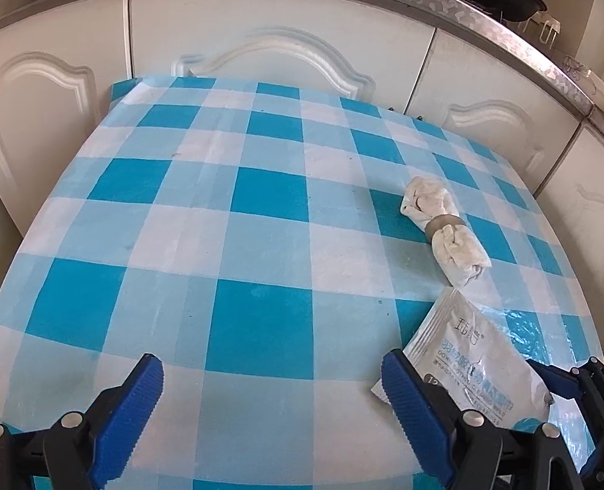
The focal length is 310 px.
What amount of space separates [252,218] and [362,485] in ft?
0.586

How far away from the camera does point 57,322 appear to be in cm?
12.8

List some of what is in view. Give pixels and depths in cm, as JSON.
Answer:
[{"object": "packet", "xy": [472, 367], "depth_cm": 15.8}]

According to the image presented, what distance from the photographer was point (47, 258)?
15.0cm

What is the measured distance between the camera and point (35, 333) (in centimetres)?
11.9

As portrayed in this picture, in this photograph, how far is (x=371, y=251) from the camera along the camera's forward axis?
8.50 inches

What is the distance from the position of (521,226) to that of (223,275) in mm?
357

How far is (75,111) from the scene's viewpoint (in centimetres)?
35.5

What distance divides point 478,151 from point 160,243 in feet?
1.560

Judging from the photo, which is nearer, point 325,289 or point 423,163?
point 325,289

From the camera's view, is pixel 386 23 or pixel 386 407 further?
pixel 386 23

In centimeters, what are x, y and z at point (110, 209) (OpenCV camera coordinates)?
(-13.6, -2.9, 18.8)

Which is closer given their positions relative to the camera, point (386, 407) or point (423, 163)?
point (386, 407)

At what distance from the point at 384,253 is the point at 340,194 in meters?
0.063

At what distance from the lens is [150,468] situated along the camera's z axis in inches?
3.89

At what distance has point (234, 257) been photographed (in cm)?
18.5

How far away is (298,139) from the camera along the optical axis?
0.962 feet

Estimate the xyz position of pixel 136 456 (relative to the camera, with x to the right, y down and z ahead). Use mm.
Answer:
(-74, 96, 100)
